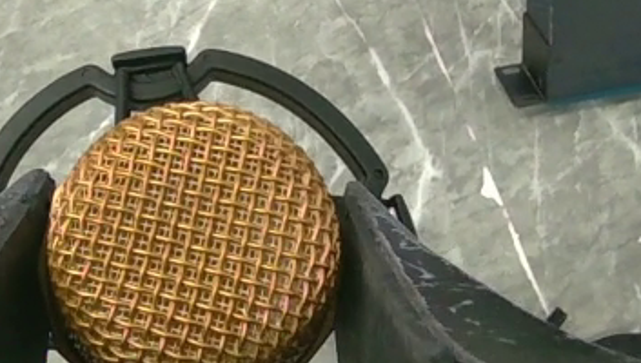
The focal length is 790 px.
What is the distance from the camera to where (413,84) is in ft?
1.754

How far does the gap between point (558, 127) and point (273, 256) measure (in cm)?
43.9

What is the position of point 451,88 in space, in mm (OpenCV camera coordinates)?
(86, -63, 532)

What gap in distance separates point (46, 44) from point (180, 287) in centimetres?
50.6

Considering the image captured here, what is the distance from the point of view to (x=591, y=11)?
0.458 meters

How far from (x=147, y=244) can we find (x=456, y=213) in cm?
40.8

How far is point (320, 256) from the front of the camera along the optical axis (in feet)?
0.342

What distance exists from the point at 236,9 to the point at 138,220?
47.2 cm

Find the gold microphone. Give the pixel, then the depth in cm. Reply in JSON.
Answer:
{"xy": [193, 289], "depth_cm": 10.8}

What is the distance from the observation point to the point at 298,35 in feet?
1.815

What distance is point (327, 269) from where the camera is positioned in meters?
0.101

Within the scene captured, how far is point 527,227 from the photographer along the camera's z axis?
19.64 inches

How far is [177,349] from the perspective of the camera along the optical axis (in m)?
0.106

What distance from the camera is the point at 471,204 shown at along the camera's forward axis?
1.657 ft

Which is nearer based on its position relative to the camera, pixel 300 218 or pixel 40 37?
pixel 300 218

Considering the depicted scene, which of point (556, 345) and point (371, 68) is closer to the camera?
point (556, 345)

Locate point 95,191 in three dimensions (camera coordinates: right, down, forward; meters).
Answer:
(-0.033, 0.001, 0.113)

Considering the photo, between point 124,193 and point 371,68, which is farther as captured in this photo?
point 371,68
